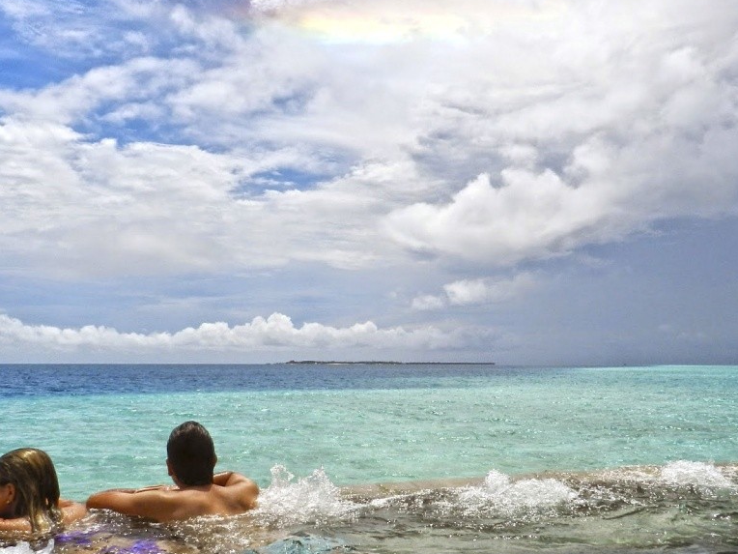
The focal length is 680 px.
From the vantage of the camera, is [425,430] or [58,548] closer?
[58,548]

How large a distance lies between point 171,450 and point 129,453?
11.0 m

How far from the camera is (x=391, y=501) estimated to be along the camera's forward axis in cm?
694

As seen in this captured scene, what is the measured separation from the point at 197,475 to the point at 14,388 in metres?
54.0

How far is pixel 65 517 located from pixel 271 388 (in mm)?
53689

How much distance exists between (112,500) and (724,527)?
217 inches

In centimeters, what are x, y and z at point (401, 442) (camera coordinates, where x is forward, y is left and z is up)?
(1868, -90, -461)

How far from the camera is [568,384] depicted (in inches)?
2593

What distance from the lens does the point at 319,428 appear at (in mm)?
22609

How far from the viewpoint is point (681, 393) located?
1803 inches

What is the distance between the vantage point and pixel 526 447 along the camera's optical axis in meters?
17.6

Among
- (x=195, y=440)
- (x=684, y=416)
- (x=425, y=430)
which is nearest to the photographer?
(x=195, y=440)

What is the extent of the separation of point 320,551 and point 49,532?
2.30 m

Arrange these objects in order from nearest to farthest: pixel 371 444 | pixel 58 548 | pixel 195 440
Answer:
pixel 58 548, pixel 195 440, pixel 371 444

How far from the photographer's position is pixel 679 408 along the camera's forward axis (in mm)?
31188

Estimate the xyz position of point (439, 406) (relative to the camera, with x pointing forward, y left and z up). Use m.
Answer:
(34.20, -3.56, -6.61)

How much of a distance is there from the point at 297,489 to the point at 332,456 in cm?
919

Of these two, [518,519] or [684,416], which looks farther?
[684,416]

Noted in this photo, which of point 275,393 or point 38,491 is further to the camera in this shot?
point 275,393

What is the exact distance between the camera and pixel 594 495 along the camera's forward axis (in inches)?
282

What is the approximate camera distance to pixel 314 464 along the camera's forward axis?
14709mm

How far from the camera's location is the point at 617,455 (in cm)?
1623

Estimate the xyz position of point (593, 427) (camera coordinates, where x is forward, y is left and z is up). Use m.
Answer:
(22.53, -7.57, -5.10)
